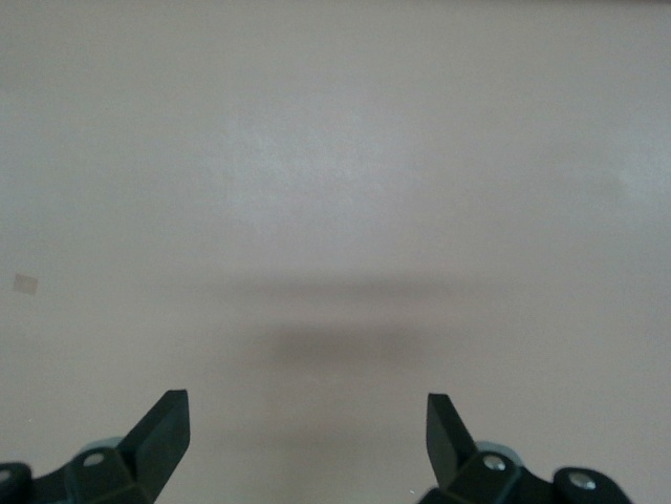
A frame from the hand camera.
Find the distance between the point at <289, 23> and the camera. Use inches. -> In camera coordinates, the point at <289, 23> has a depth of 21in.
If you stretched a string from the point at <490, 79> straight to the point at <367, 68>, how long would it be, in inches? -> Between the point at <490, 79> and the point at <367, 68>, the distance is 7in.
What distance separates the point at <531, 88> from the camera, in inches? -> In camera coordinates, the point at <531, 88> has a depth of 22in.
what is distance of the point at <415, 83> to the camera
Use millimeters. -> The depth of the point at <415, 83> is 540mm.
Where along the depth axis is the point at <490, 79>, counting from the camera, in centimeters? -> The point at <490, 79> lies at roughly 54cm from the camera.
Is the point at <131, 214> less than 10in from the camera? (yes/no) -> no
